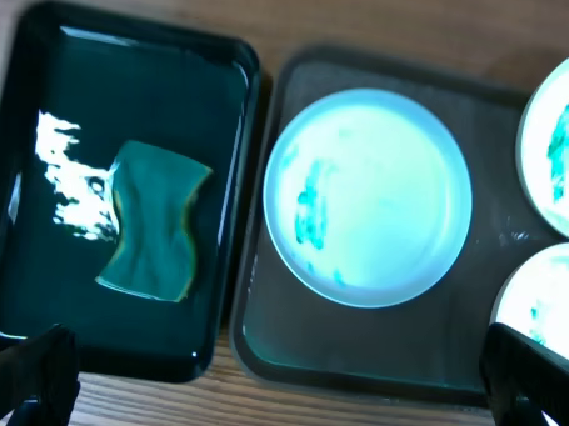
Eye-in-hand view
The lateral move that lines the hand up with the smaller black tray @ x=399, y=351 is 11 cm to the right.
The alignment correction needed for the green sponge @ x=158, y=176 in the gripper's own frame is 9 cm to the left and 5 cm down.
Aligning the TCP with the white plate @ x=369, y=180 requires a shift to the right.
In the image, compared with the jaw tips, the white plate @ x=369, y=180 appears higher.
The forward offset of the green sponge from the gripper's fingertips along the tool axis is 22 cm.
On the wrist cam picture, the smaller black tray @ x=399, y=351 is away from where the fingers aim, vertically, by 21 cm down.
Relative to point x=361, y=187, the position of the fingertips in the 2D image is lower.
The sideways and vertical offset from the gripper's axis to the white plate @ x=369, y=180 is 8 cm to the right and 7 cm down.
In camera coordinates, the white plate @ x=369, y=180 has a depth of 37 cm.
